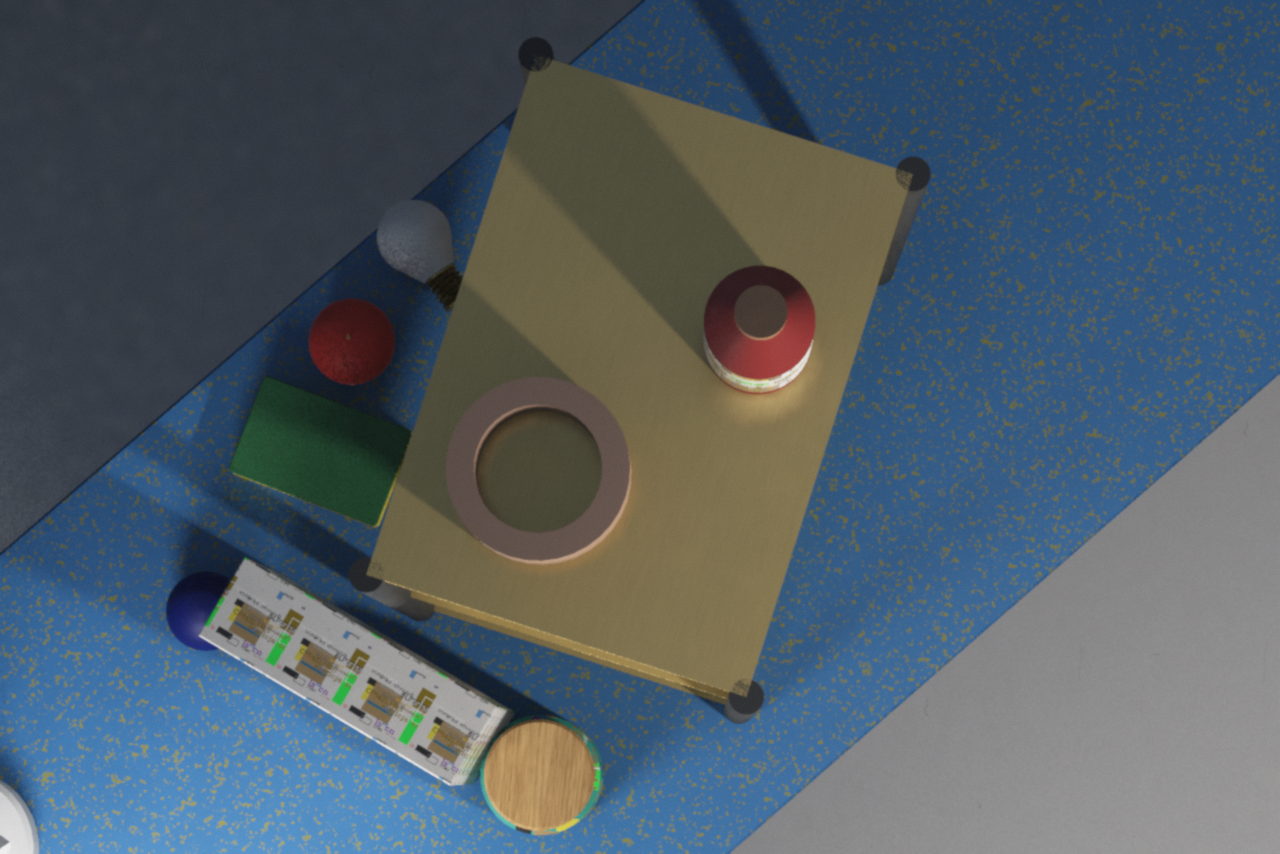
If you measured straight from point (x=604, y=646) to the bulb near (x=421, y=247) with a ruler, what would you get, in m? Digits only. -> 0.58
Measure point (x=250, y=657) to the jar near (x=541, y=775), straight line. Report lengths in m. Digits only. -> 0.25
Ranking point (x=604, y=646) and point (x=268, y=462) by distance from the camera, which comes out farther? -> point (x=268, y=462)
